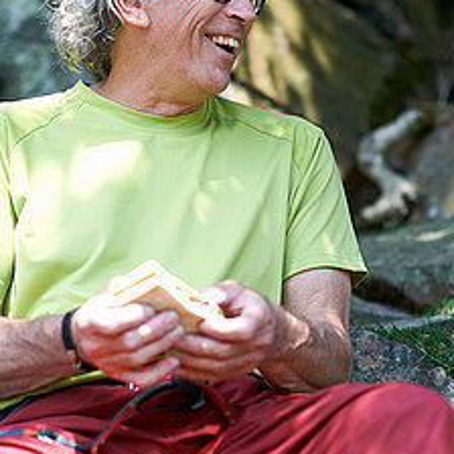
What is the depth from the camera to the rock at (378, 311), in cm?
485.9
